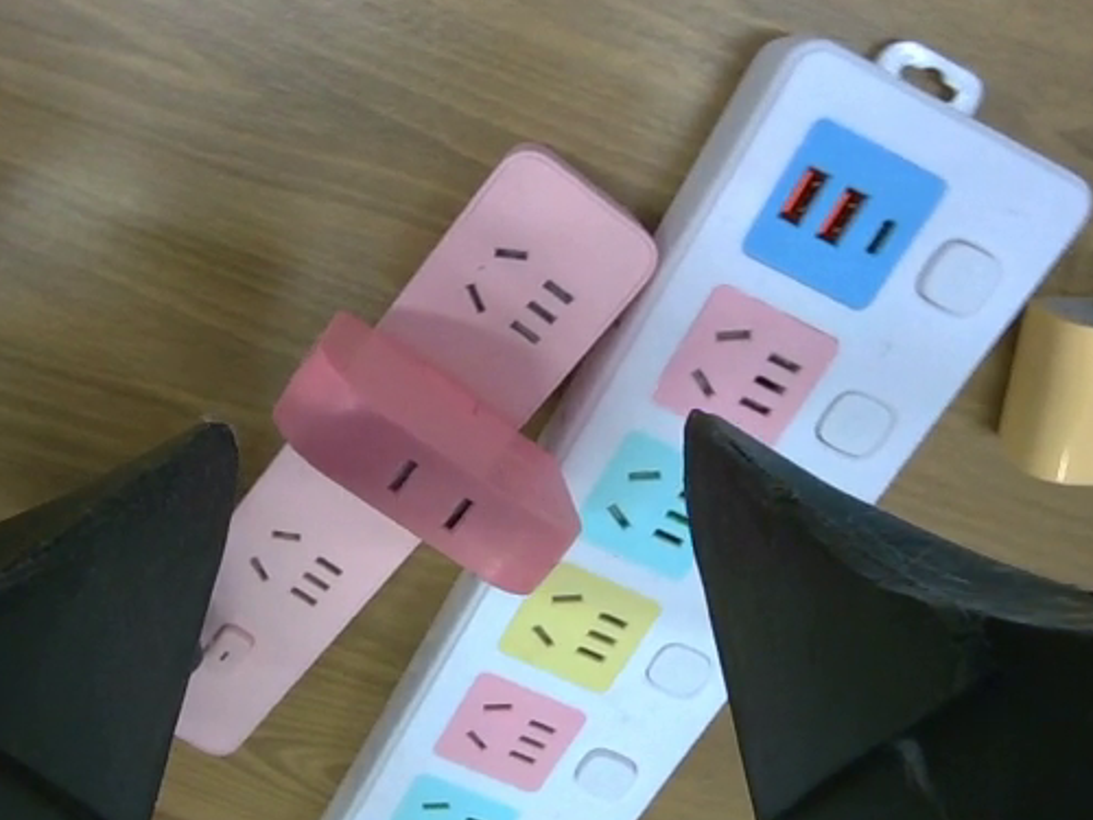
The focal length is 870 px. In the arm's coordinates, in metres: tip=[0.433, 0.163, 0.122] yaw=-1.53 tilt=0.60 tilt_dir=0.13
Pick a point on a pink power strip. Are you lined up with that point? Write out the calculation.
Pink power strip: pixel (530, 287)
Where the gripper would land, going straight down: (481, 337)
Gap right in the picture ≈ 0.012 m
Gap up in the picture ≈ 0.013 m
Picture right, in the arm's axes = (cos(yaw), sin(yaw)) = (cos(-1.53), sin(-1.53)) = (0.041, -0.999)
Picture up, in the arm's axes = (-sin(yaw), cos(yaw)) = (0.999, 0.041)
Move = gap right × picture right + gap up × picture up = 0.012 × (0.041, -0.999) + 0.013 × (0.999, 0.041) = (0.013, -0.011) m
Target = tip + move = (0.433, 0.163) + (0.013, -0.011) = (0.446, 0.152) m
Length of the move = √(0.013² + (-0.011)²) = 0.017 m
Lined up (within 0.02 m)? 0.017 < 0.02, so yes
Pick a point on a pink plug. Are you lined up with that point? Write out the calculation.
Pink plug: pixel (422, 477)
Where the gripper would land, going straight down: (481, 337)
Gap right in the picture ≈ -0.007 m
Gap up in the picture ≈ -0.011 m
Picture right, in the arm's axes = (cos(yaw), sin(yaw)) = (cos(-1.53), sin(-1.53)) = (0.041, -0.999)
Picture up, in the arm's axes = (-sin(yaw), cos(yaw)) = (0.999, 0.041)
Move = gap right × picture right + gap up × picture up = -0.007 × (0.041, -0.999) + (-0.011) × (0.999, 0.041) = (-0.011, 0.007) m
Target = tip + move = (0.433, 0.163) + (-0.011, 0.007) = (0.422, 0.170) m
Length of the move = √((-0.011)² + 0.007²) = 0.013 m
Lined up (within 0.02 m)? 0.013 < 0.02, so yes
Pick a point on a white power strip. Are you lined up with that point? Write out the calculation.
White power strip: pixel (812, 385)
Where the gripper would land, going straight down: (481, 337)
Gap right in the picture ≈ 0.078 m
Gap up in the picture ≈ -0.011 m
Picture right, in the arm's axes = (cos(yaw), sin(yaw)) = (cos(-1.53), sin(-1.53)) = (0.041, -0.999)
Picture up, in the arm's axes = (-sin(yaw), cos(yaw)) = (0.999, 0.041)
Move = gap right × picture right + gap up × picture up = 0.078 × (0.041, -0.999) + (-0.011) × (0.999, 0.041) = (-0.008, -0.078) m
Target = tip + move = (0.433, 0.163) + (-0.008, -0.078) = (0.425, 0.085) m
Length of the move = √((-0.008)² + (-0.078)²) = 0.078 m
Lined up (within 0.02 m)? 0.078 ≥ 0.02, so no
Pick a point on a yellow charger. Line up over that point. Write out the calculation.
Yellow charger: pixel (1089, 385)
Where the gripper would land, going straight down: (481, 337)
Gap right in the picture ≈ 0.145 m
Gap up in the picture ≈ -0.012 m
Picture right, in the arm's axes = (cos(yaw), sin(yaw)) = (cos(-1.53), sin(-1.53)) = (0.041, -0.999)
Picture up, in the arm's axes = (-sin(yaw), cos(yaw)) = (0.999, 0.041)
Move = gap right × picture right + gap up × picture up = 0.145 × (0.041, -0.999) + (-0.012) × (0.999, 0.041) = (-0.006, -0.145) m
Target = tip + move = (0.433, 0.163) + (-0.006, -0.145) = (0.427, 0.018) m
Length of the move = √((-0.006)² + (-0.145)²) = 0.145 m
Lined up already (within 0.02 m)? 0.145 ≥ 0.02, so no
